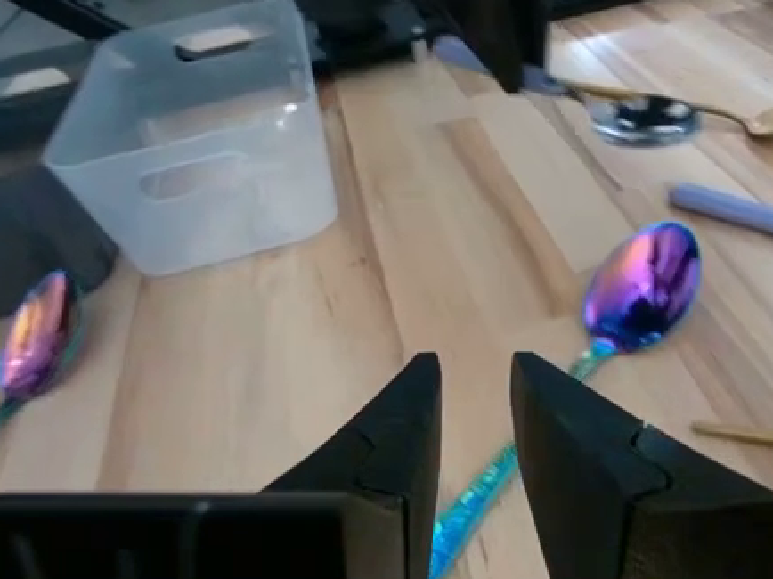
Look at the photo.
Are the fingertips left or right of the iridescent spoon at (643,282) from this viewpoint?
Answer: left
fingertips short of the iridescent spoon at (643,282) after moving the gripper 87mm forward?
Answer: Yes
